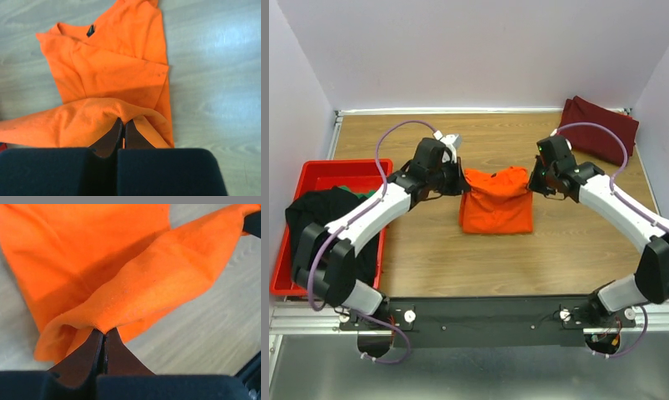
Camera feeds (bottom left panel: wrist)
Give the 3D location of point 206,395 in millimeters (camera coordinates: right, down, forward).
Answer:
(9, 12, 32)

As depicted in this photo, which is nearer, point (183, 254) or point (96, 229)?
point (183, 254)

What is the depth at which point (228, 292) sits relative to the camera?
432mm

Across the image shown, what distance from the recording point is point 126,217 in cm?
30.3

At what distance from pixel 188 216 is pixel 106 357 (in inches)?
12.83

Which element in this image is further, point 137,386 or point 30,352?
point 30,352

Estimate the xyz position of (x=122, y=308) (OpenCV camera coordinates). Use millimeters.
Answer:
(-5, 4, 156)

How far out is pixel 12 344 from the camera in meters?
0.253

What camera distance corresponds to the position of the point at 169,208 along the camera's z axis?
0.347 meters

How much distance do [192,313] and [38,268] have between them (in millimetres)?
240

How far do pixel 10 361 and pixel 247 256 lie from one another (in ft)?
1.342

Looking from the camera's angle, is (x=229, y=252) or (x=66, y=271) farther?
(x=66, y=271)

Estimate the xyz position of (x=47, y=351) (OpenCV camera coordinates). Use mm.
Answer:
(-81, 49, 242)

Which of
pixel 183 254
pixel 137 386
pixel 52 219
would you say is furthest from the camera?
pixel 52 219

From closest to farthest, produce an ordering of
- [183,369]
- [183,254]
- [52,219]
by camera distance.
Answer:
[183,254]
[52,219]
[183,369]

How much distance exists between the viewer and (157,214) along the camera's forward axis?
1.069 feet

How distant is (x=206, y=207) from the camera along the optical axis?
1.263 ft

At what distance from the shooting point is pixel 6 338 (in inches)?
9.81

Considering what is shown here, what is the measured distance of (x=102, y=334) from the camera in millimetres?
121

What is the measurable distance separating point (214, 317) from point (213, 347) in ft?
0.162

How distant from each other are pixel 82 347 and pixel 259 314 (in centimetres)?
46.5

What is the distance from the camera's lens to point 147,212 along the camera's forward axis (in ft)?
1.047

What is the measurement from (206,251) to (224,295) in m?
0.237
